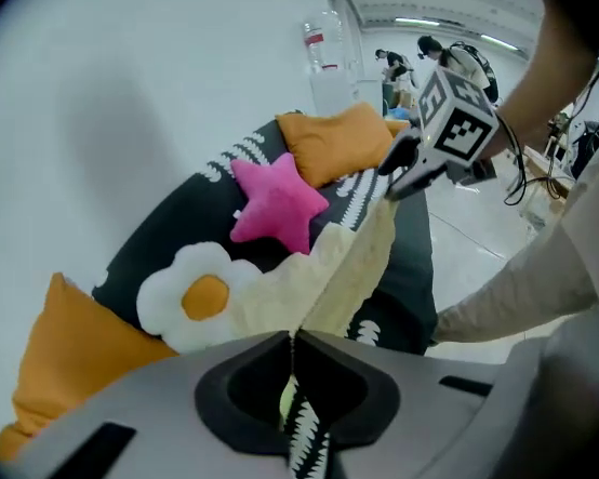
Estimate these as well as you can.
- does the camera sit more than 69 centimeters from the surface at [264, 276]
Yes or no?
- No
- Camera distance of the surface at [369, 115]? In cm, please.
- 65.8 centimeters
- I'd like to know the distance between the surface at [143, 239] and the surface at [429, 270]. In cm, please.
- 74.3 centimeters
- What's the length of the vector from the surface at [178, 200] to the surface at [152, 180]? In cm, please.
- 9.4 centimeters
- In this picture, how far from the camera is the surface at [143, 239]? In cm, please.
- 29.6 centimeters
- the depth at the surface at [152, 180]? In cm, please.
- 33.1 centimeters
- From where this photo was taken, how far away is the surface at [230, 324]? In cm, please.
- 35.3 centimeters
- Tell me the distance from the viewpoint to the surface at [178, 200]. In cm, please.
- 37.0 centimeters
